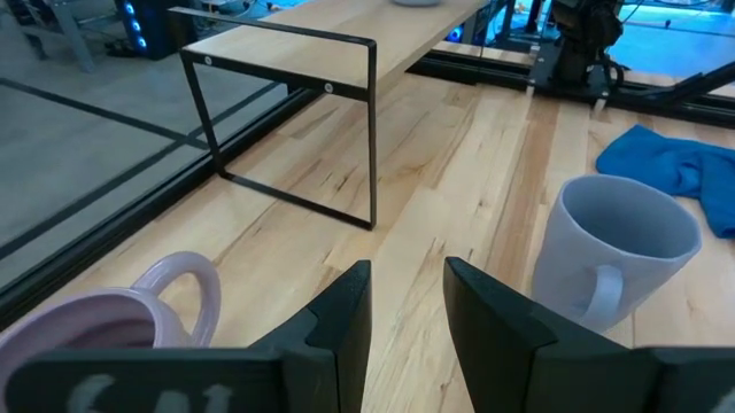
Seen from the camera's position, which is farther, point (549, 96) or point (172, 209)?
point (549, 96)

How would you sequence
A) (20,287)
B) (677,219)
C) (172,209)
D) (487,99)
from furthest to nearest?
(487,99)
(172,209)
(20,287)
(677,219)

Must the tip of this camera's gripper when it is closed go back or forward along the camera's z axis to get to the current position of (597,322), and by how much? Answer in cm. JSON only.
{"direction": "forward", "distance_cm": 12.1}

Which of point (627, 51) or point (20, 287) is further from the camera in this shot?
point (627, 51)

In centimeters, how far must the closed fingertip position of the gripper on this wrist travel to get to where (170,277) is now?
16.8

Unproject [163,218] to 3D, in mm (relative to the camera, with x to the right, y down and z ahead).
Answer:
(-217, 8, 387)

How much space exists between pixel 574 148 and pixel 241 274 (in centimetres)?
44.4

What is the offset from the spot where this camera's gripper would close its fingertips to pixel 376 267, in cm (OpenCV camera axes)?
(-0.6, 3.3, 23.1)

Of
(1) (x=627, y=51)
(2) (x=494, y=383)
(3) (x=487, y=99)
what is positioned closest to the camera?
(2) (x=494, y=383)

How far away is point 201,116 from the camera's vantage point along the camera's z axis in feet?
1.303

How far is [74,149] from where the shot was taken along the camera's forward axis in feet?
6.657

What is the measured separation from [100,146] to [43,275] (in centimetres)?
216.8

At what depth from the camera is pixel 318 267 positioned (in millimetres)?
340

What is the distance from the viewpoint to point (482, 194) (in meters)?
0.422

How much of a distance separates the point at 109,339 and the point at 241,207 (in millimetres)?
213

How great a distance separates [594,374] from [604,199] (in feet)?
0.957

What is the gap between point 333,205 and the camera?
1.325ft

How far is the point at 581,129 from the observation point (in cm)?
53.6

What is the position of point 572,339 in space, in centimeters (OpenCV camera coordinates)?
(3.3, 2.1, 6.0)

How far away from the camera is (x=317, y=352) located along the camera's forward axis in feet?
0.184

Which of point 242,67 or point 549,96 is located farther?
point 549,96

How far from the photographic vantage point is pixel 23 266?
4.653 ft

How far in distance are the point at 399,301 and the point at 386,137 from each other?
0.877 ft

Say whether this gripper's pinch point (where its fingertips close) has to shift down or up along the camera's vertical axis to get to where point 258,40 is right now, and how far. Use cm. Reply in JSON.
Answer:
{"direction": "up", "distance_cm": 18.4}

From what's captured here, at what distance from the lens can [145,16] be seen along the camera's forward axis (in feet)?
9.075

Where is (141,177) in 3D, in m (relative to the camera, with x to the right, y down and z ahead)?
(-1.146, -0.167, 1.846)

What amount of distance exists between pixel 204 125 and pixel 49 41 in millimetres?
3913
